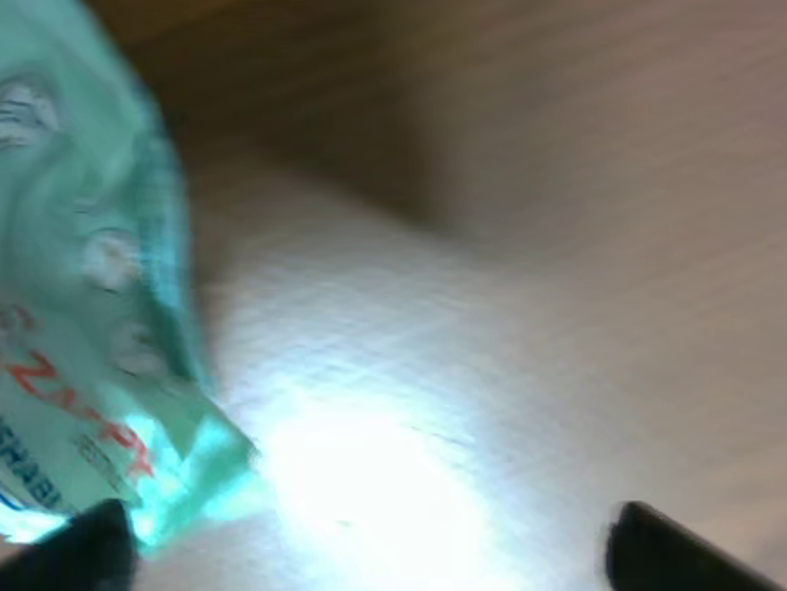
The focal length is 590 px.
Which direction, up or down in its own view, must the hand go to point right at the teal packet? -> Up.
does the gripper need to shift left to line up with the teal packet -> Yes.
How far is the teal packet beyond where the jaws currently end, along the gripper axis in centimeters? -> Roughly 1.7cm.
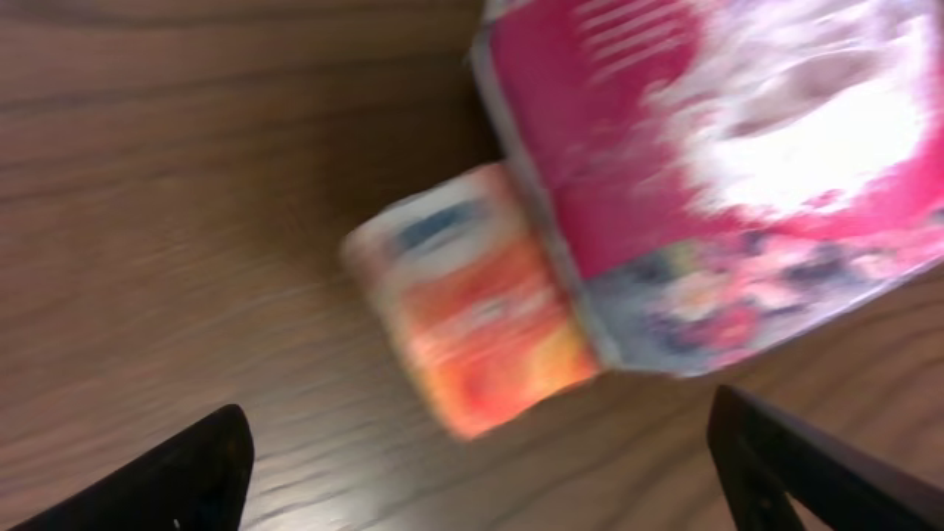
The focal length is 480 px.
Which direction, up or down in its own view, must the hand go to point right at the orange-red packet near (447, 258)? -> Up.
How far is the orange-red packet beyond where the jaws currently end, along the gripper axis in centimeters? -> Roughly 5.4cm.
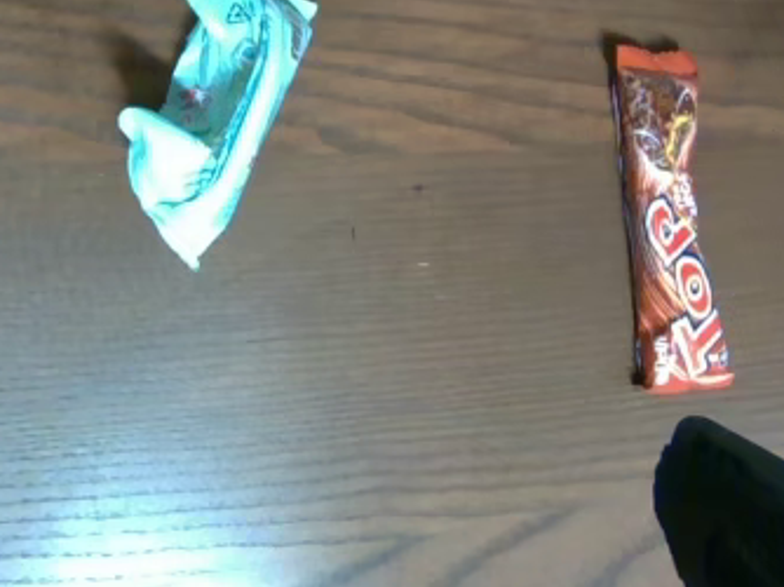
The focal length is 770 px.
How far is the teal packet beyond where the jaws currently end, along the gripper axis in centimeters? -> Roughly 19.1cm.
